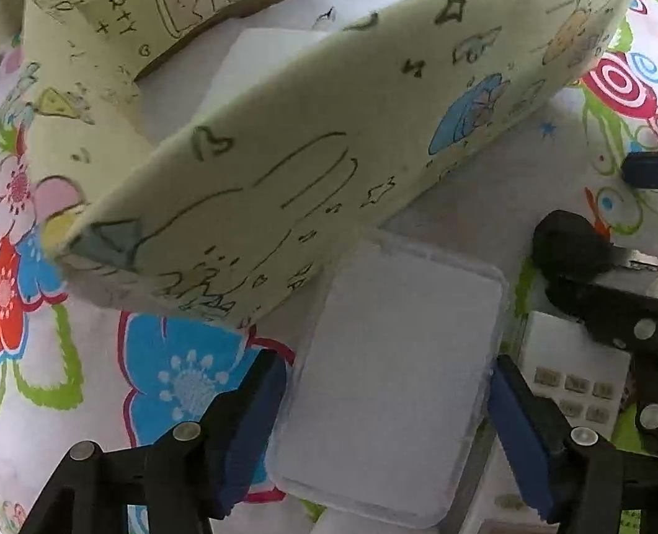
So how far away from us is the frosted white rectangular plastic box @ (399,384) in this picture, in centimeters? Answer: 10.0 centimeters
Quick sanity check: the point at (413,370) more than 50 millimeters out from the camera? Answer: Yes
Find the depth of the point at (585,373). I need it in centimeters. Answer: 10.3 centimeters
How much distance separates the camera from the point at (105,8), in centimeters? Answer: 11.8 centimeters
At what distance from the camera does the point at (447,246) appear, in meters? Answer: 0.139 meters
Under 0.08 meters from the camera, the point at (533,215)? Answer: No
